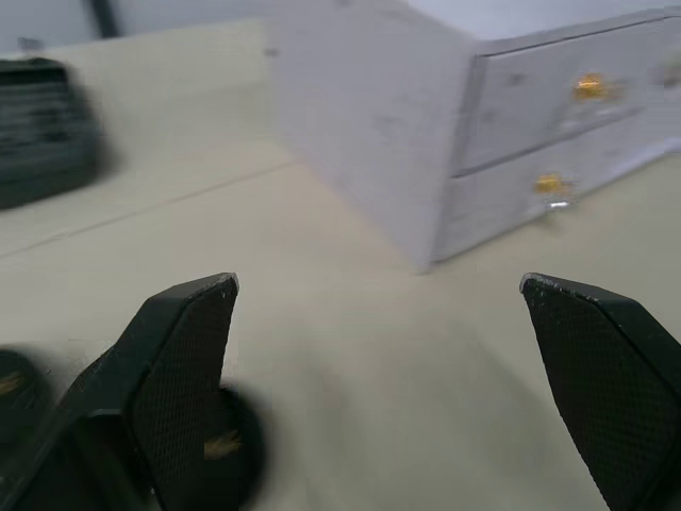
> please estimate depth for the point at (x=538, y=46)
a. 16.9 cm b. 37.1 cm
a
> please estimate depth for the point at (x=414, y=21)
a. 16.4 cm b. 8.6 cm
a
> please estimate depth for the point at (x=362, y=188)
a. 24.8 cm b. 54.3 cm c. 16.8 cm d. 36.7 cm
a
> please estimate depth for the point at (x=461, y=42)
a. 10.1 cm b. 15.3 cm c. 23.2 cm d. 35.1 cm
b
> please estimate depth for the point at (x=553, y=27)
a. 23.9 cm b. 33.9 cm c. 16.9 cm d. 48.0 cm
c
